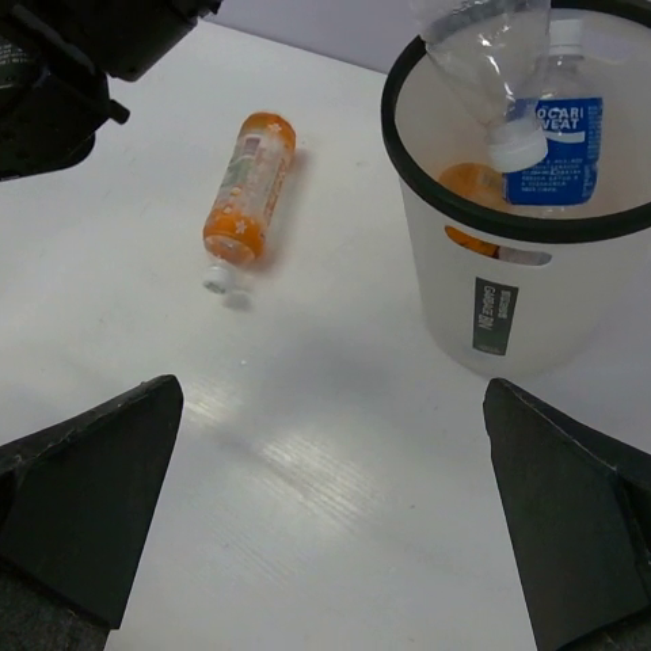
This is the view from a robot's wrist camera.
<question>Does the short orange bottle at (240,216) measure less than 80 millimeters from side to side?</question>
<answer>Yes.</answer>
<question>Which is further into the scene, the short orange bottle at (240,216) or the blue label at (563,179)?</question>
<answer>short orange bottle</answer>
